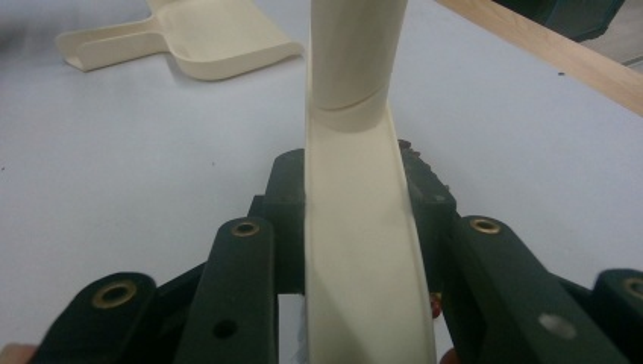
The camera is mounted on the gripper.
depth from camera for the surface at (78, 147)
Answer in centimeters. 22.1
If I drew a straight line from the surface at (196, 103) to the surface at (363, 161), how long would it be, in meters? 0.199
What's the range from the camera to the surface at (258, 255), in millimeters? 65
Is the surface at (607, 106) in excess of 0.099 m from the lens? yes
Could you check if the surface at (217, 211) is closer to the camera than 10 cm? no
